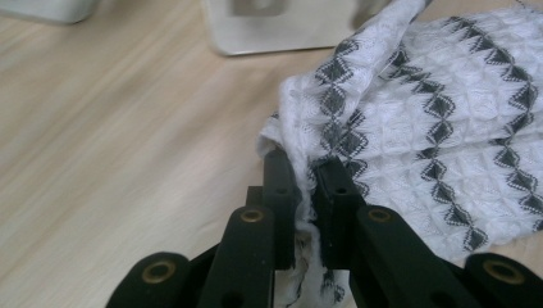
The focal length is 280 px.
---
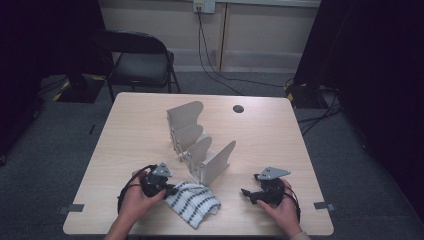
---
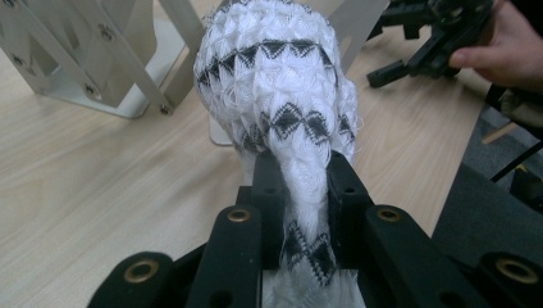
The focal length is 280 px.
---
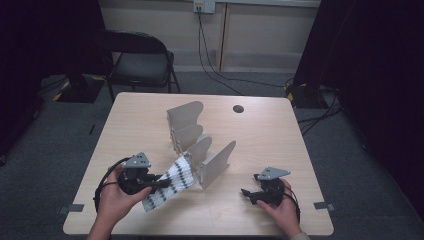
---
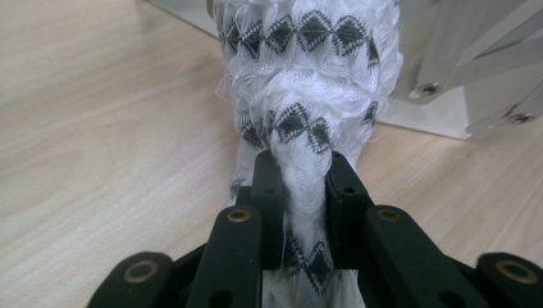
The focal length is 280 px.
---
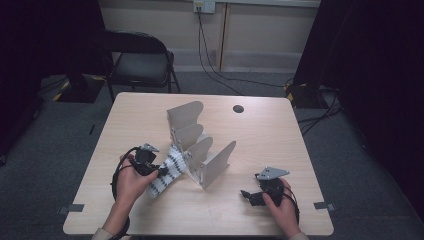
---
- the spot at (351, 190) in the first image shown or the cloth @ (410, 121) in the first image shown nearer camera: the spot at (351, 190) in the first image shown
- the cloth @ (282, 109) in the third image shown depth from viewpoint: 9 centimeters
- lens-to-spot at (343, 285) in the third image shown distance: 8 centimeters
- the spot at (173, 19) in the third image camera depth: 14 centimeters
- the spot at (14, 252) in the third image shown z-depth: 17 centimeters
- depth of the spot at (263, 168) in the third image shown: 9 centimeters
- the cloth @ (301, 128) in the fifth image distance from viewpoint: 8 centimeters
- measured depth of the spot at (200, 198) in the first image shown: 11 centimeters
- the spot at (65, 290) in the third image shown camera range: 16 centimeters
